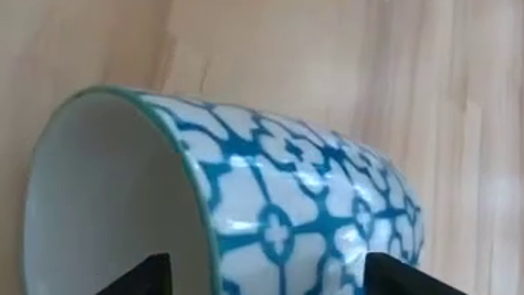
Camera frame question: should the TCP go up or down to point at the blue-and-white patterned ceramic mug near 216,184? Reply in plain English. For pointing at the blue-and-white patterned ceramic mug near 216,184, the required shift in the wrist image is up.
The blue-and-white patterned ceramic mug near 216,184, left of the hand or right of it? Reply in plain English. Compared with the jaws, the blue-and-white patterned ceramic mug near 216,184 is off to the left.
